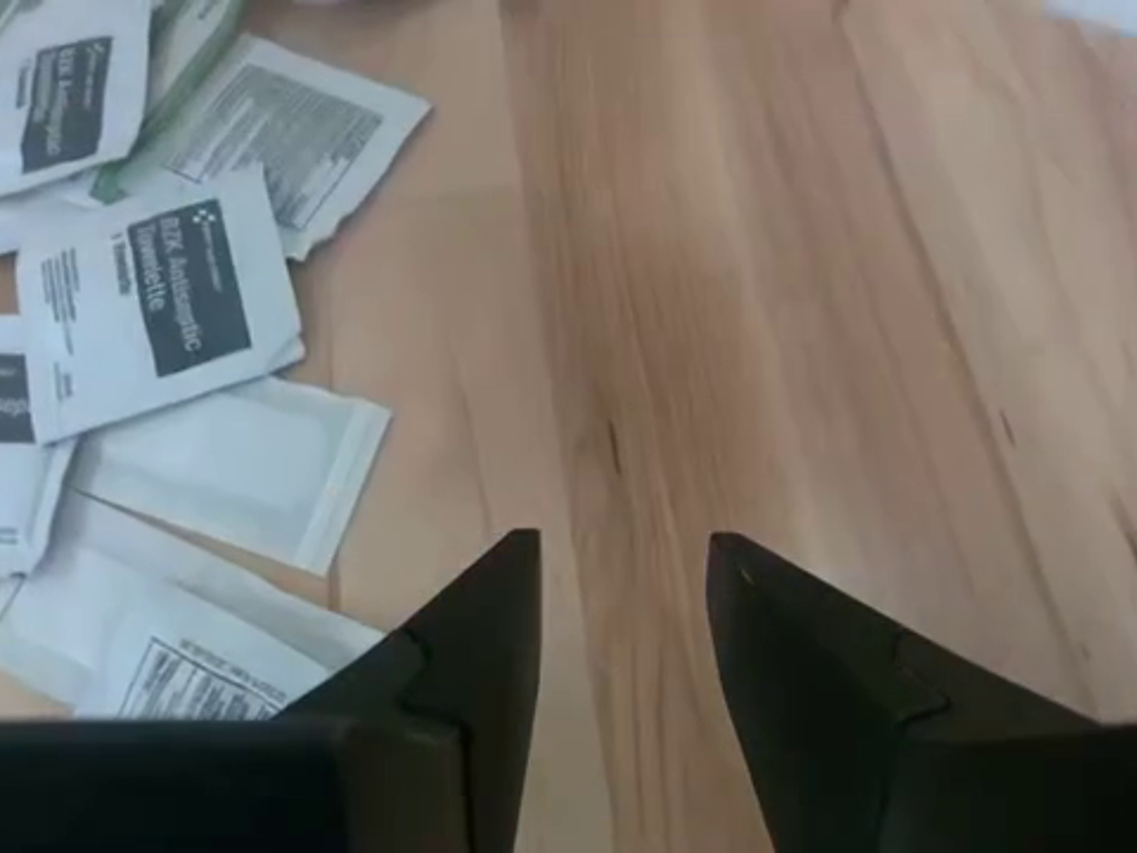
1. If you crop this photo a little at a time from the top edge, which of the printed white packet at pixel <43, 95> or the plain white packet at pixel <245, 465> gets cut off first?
the printed white packet
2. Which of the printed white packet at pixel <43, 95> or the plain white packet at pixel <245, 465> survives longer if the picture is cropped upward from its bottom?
the printed white packet
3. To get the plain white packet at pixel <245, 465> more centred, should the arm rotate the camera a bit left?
yes
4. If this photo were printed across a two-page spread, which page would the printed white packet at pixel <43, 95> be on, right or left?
left
